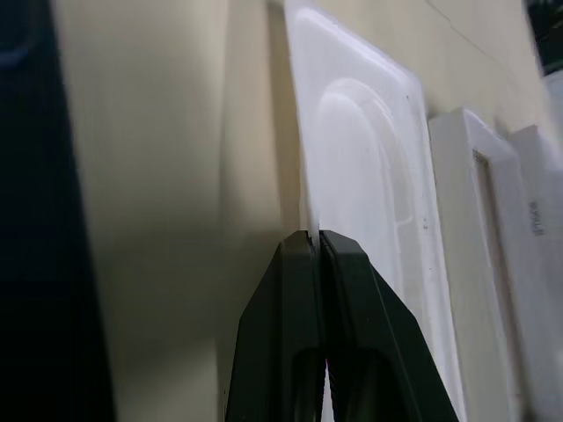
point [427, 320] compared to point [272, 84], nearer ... Point [272, 84].
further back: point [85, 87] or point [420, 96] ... Point [420, 96].
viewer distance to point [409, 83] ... 18 cm.
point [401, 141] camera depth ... 17 cm.
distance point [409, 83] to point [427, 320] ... 12 cm.
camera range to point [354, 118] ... 15 cm.
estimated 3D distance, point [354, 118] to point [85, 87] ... 10 cm.
